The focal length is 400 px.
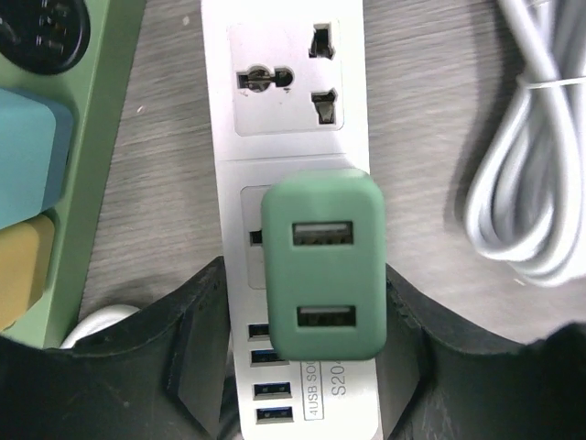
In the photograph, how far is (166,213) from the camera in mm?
191

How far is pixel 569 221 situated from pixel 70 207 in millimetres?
196

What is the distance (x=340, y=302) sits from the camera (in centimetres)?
8.6

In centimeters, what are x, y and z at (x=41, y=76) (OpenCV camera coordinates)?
(-9.1, -5.2, 14.6)

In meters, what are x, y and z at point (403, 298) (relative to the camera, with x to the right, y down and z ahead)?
(0.029, 0.020, 0.102)

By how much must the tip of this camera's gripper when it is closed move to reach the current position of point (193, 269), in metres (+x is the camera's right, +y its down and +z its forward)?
(-0.052, 0.006, 0.050)

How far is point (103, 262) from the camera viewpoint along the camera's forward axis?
0.656ft

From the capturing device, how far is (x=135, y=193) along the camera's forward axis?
0.618 feet

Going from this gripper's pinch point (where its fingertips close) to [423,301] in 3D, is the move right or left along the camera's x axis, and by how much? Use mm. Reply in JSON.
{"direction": "right", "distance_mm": 31}

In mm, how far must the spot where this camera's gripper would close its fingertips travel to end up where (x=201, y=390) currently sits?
59

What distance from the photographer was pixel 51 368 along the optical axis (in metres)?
0.046

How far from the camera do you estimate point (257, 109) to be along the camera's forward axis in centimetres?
11.8

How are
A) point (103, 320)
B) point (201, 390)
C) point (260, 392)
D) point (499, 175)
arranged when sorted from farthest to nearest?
point (103, 320), point (499, 175), point (260, 392), point (201, 390)

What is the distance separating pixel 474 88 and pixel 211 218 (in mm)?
132

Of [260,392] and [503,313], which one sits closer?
[260,392]

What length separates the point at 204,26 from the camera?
0.113m

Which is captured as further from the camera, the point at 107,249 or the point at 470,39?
the point at 107,249

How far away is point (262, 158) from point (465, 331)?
0.244ft

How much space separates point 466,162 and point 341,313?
0.122 meters

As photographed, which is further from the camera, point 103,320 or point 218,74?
point 103,320

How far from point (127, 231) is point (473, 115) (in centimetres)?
16.9

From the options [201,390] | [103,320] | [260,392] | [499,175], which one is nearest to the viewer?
[201,390]

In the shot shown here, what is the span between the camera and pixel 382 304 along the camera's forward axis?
8.7 cm

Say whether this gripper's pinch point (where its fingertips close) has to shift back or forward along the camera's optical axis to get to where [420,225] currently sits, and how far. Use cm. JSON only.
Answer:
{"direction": "forward", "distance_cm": 3.8}

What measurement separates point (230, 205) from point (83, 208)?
86 mm

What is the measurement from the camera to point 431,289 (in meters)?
0.198

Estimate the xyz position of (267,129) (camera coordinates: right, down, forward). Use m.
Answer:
(-0.007, -0.027, 0.120)
